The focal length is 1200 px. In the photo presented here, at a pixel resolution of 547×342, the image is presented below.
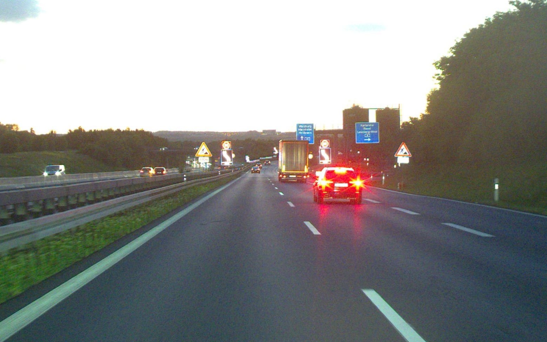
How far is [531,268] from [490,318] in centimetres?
584

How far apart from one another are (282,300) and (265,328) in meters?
2.56

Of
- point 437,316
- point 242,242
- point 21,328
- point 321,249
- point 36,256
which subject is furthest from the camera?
point 242,242

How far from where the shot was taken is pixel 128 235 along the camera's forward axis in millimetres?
25371

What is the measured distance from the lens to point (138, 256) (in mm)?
19755

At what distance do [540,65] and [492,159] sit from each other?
12128mm

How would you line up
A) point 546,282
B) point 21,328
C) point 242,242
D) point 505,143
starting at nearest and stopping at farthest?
point 21,328
point 546,282
point 242,242
point 505,143

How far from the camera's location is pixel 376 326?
448 inches

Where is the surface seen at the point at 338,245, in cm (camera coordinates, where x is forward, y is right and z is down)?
(2255, 123, 139)

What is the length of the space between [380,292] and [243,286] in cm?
176

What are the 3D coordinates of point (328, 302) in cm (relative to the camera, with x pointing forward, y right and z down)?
(1334, 61, 145)

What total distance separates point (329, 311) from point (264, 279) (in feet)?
11.2

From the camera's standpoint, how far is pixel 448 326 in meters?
11.4

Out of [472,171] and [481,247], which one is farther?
[472,171]

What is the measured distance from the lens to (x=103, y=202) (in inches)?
931

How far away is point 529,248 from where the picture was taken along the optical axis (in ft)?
72.9

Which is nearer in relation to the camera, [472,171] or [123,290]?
[123,290]

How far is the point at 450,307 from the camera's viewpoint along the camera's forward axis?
42.3 feet

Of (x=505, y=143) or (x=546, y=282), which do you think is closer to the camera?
(x=546, y=282)

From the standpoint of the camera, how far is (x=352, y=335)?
10.7 metres

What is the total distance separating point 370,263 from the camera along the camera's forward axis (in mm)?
18614

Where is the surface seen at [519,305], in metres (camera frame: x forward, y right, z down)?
(13.17, 2.70, 1.46)

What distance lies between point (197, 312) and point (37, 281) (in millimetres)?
3611
